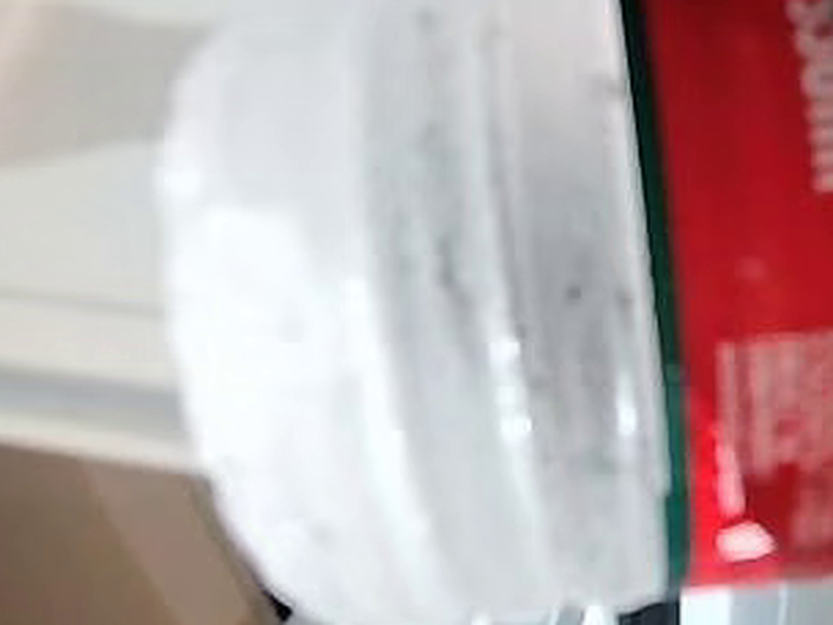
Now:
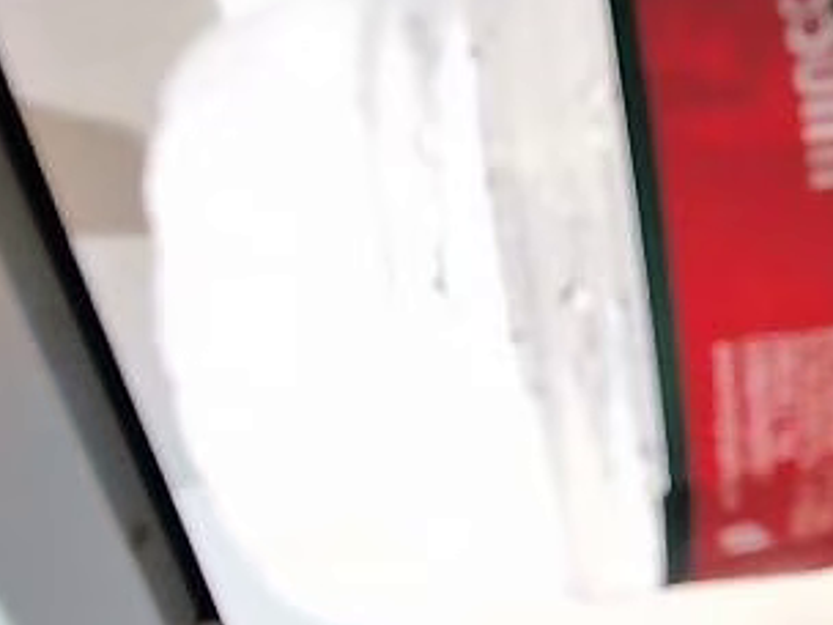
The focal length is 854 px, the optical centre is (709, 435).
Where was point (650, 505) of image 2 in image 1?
moved
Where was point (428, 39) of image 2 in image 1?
moved
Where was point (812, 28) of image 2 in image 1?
moved
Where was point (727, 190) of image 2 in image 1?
moved
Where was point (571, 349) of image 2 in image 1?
moved
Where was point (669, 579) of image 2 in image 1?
on the gripper
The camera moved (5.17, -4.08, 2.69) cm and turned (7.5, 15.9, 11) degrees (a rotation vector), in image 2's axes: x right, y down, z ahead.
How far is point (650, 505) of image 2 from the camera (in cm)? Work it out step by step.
Match in image 1: it moved, so can't triangulate
Estimated depth ≈ 8.2 cm
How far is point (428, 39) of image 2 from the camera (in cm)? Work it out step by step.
Match in image 1: it moved, so can't triangulate
Estimated depth ≈ 7.1 cm
